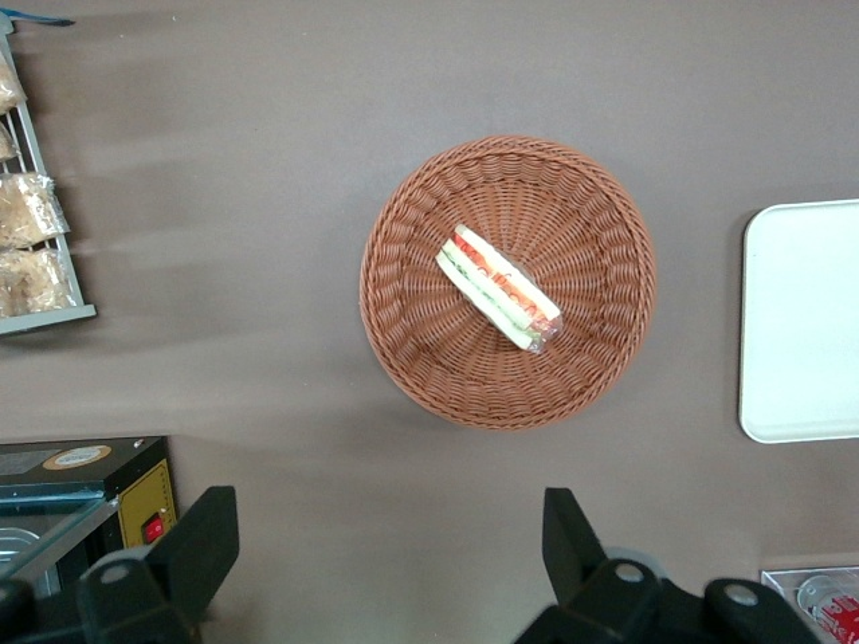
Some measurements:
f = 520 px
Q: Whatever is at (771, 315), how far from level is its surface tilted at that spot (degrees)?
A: About 0°
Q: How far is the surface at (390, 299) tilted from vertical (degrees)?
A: About 35°
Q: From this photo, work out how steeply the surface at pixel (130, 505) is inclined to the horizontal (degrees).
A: About 87°
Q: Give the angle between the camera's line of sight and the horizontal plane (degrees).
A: About 81°
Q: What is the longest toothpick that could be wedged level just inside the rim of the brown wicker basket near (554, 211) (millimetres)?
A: About 274 millimetres
